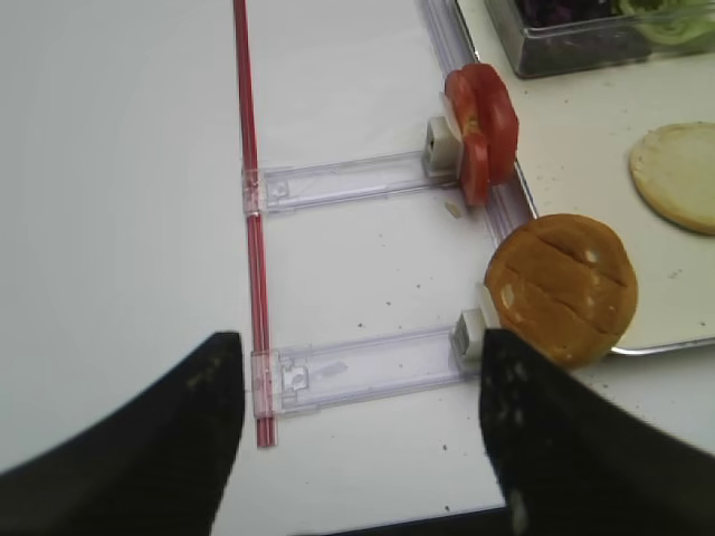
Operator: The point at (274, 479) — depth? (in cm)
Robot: 30.0 cm
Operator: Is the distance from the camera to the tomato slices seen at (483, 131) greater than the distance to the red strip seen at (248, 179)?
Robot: No
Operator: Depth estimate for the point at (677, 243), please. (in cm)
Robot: 35.8 cm
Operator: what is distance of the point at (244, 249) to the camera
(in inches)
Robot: 14.6 in
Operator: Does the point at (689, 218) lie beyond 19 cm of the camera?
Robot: Yes
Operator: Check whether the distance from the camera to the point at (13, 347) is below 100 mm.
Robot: No
